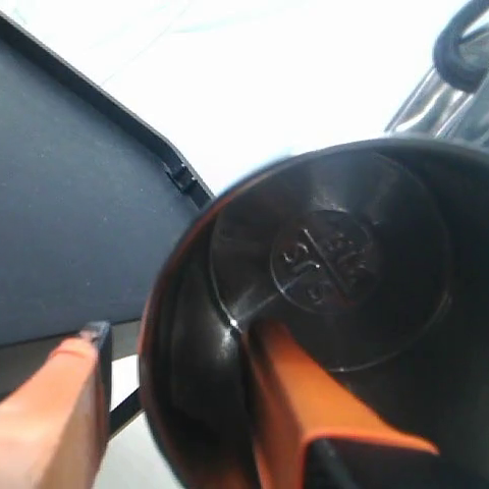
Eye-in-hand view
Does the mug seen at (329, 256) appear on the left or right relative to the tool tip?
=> Right
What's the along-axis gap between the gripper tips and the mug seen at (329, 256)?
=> About 1.7 centimeters
